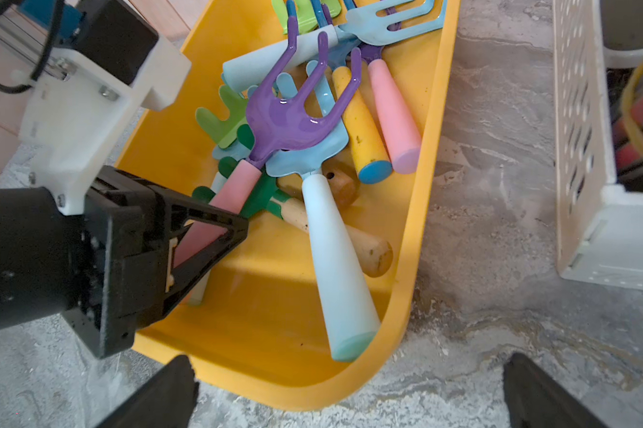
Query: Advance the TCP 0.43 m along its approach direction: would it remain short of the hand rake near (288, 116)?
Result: No
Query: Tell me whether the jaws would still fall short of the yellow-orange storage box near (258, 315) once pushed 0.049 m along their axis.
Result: Yes
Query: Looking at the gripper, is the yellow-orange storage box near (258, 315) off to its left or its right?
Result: Left
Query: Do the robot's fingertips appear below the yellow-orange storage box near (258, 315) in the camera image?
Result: Yes
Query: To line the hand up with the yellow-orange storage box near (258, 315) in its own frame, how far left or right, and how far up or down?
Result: Left by 0.068 m, down by 0.090 m
